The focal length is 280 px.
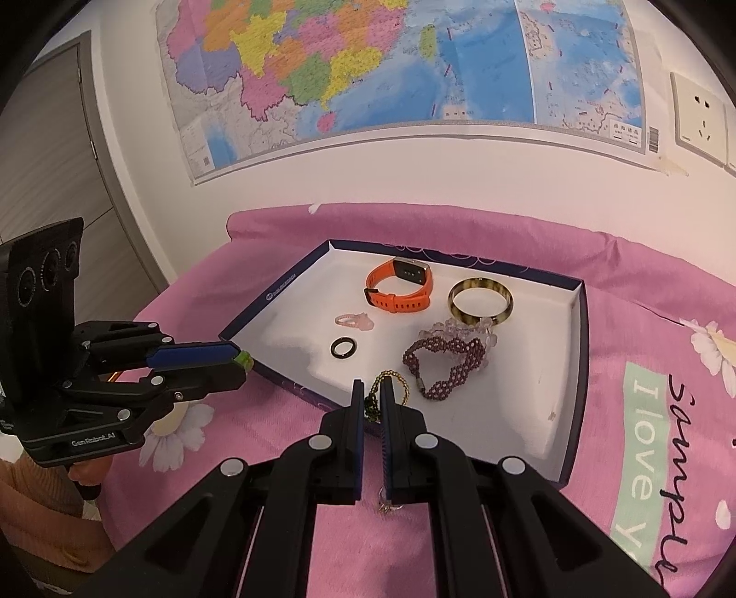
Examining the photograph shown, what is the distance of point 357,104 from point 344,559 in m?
0.455

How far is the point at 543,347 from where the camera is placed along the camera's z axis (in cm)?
19.9

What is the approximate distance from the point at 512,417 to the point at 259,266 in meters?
0.396

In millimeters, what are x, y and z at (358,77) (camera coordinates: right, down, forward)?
(-14, -306, 261)

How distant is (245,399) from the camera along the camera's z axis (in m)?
0.222

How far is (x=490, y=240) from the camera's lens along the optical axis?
0.309 metres

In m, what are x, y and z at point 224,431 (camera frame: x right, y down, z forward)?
(-0.122, 0.095, 0.200)

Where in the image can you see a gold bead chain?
(388, 373)

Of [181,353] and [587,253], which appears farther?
[587,253]

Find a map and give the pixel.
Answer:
[368,69]

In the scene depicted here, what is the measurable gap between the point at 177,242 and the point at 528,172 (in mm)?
1191

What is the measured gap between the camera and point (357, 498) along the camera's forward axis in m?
0.067

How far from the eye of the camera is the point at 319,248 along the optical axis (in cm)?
33.8

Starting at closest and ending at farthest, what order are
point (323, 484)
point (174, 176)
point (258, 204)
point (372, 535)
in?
point (323, 484) < point (372, 535) < point (258, 204) < point (174, 176)

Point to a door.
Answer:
[46, 138]

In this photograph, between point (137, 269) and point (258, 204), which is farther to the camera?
point (137, 269)

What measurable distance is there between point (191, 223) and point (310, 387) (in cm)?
83.7

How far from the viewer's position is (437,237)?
0.345 metres

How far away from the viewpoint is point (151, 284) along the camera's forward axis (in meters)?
1.115

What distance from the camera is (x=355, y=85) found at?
0.272 metres
